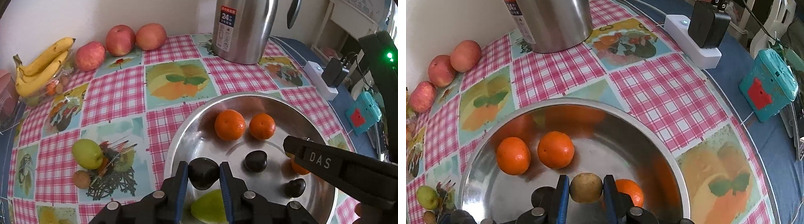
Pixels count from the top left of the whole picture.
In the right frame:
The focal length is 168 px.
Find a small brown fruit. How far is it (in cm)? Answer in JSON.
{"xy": [586, 188], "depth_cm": 11.9}
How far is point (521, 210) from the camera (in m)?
0.16
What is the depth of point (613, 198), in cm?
9.2
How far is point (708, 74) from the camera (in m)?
0.19
